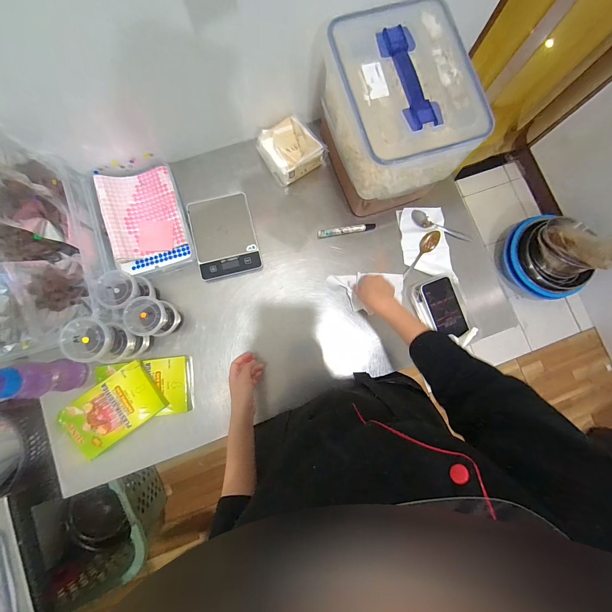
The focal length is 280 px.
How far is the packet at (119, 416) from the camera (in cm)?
59.0
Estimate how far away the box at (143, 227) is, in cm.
65.7
